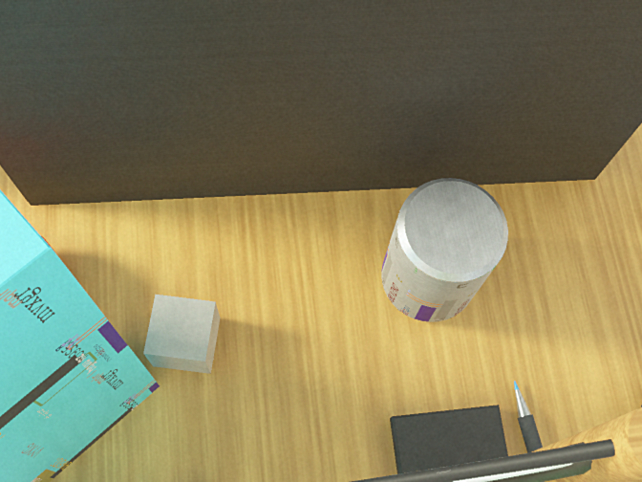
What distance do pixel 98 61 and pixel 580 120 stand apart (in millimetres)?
330

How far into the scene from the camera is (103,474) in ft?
1.942

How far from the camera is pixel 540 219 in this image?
673 mm

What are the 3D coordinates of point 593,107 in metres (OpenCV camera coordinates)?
(0.187, -0.091, 0.569)

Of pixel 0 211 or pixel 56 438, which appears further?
pixel 56 438

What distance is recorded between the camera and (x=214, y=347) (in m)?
0.622

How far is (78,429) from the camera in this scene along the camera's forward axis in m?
0.546

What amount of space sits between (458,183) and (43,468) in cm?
33.5

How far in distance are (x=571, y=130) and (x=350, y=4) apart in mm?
233

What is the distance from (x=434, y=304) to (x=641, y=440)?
0.327m

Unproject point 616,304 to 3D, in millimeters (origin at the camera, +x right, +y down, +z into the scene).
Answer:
(231, 50, 650)

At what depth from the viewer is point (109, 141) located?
569mm

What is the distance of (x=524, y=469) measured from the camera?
297 mm

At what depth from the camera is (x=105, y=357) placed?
479mm

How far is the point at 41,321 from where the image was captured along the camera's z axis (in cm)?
37.9
